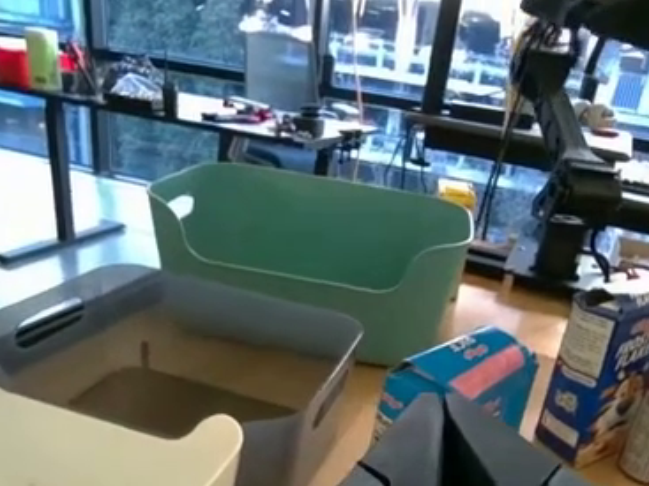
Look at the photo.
<question>The blue cereal box at x=623, y=322 stays where it is. Does the grey bin at x=152, y=349 need to be moved left or right to reach it?</question>
<answer>right</answer>
<question>Assuming the teal bin at x=349, y=248 stays put, should the grey bin at x=152, y=349 be carried down or up in the picture to reach it?</question>
<answer>up</answer>
<question>The spot occupied by the teal bin at x=349, y=248 is where the blue cereal box at x=623, y=322 needs to end up; what move in the camera's left/right, up/down and forward/back directions gets it there? Use cm. Count right and down and forward as positive.</question>
<answer>[-18.8, -7.7, 25.1]</answer>
<question>Fingers open to 10 centimetres. Is the blue cereal box at x=623, y=322 narrow enough for them? (yes/no)</question>
<answer>yes</answer>
